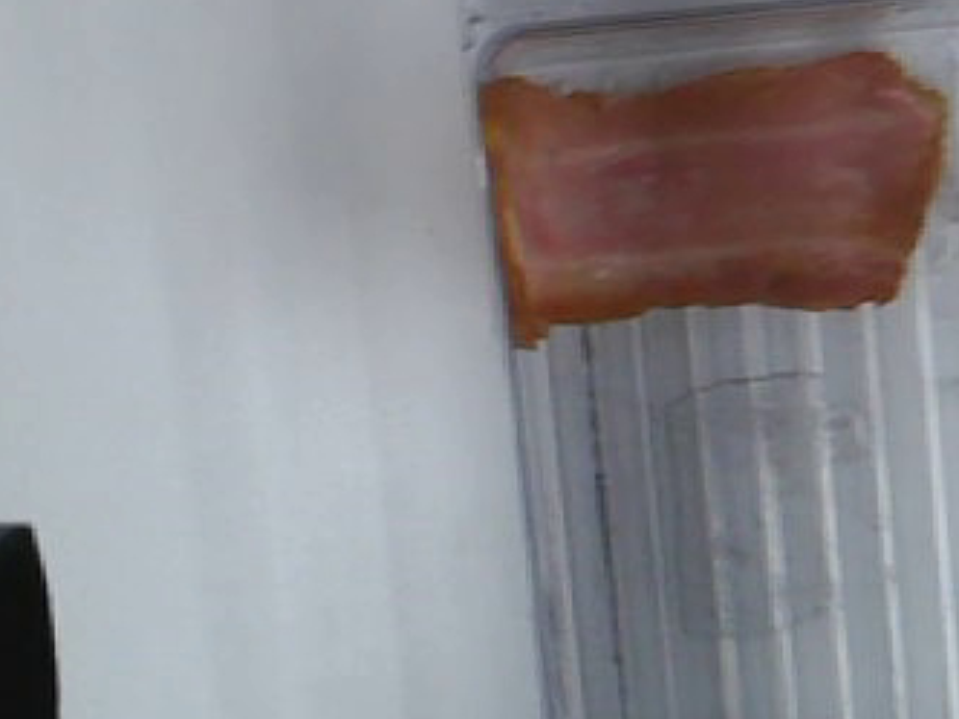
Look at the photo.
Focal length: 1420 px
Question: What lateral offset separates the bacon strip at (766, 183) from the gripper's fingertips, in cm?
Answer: right by 5.0

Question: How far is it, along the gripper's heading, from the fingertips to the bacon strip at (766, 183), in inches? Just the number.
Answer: 6.2

